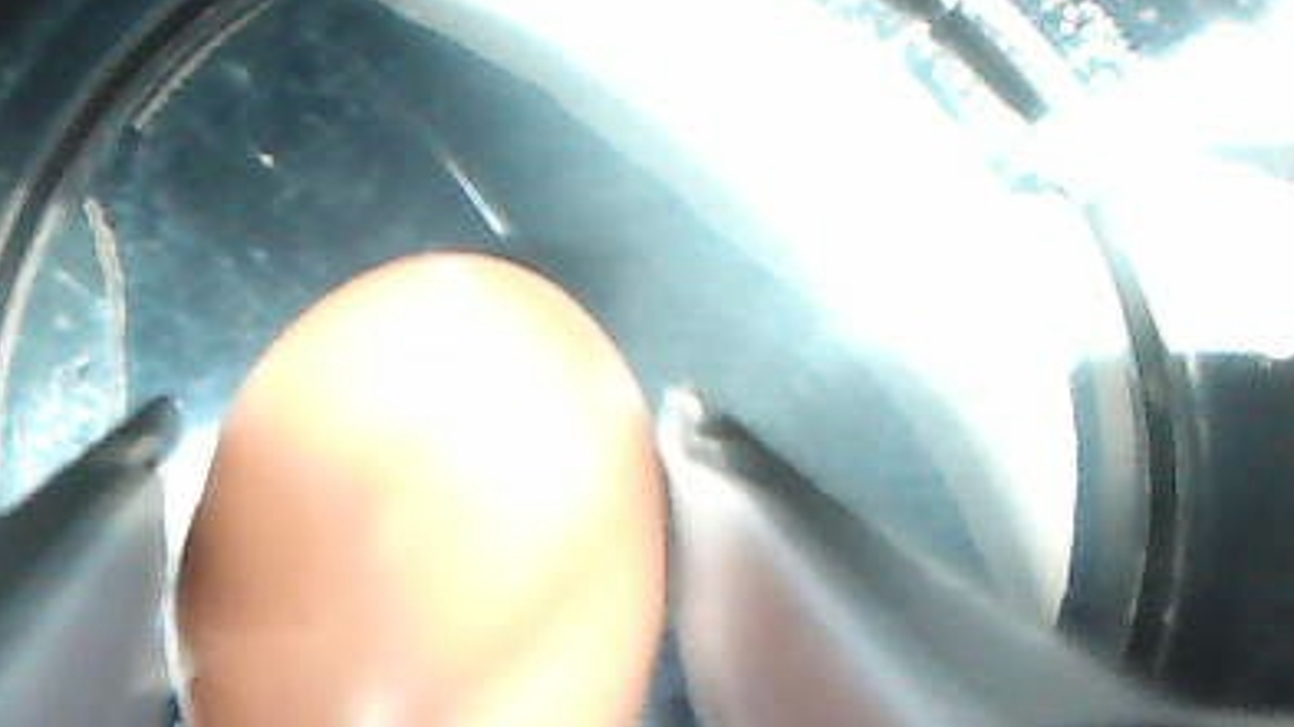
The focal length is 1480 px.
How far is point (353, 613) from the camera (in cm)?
10.7
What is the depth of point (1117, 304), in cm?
17.6
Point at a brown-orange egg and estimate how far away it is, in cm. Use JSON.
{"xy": [423, 564], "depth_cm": 10.8}
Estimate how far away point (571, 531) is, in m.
0.11
